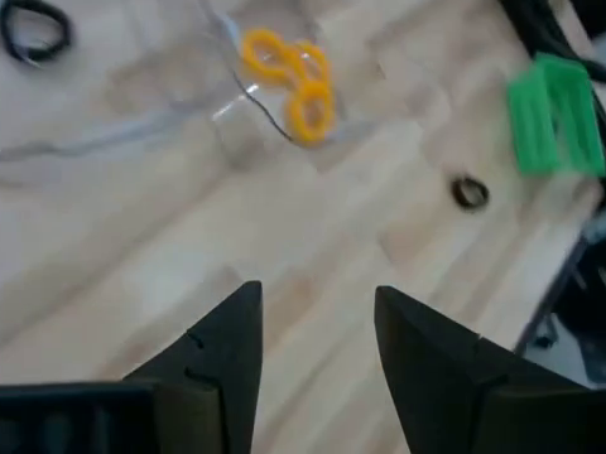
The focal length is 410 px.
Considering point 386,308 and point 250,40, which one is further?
point 250,40

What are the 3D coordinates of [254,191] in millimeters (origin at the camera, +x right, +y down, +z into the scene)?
(-44, -32, 369)

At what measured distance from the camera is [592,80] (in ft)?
1.973

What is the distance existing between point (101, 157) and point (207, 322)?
27.7 centimetres

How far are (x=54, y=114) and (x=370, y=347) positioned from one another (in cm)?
34.2

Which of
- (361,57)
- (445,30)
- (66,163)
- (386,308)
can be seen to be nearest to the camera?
(386,308)

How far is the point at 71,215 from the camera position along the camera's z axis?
29.3cm

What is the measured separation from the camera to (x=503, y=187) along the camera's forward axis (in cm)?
54.3

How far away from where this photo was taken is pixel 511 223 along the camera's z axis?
0.541 m

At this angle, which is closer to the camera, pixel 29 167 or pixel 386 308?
pixel 386 308

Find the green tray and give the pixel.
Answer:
[556,114]

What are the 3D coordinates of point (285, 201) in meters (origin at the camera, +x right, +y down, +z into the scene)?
(-0.016, -0.024, 0.383)

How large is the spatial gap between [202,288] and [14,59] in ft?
0.718

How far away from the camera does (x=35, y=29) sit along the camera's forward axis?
29.7 cm

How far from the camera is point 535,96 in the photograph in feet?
1.768

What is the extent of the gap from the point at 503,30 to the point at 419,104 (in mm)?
225

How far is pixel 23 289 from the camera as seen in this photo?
0.895ft

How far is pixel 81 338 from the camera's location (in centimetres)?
28.6
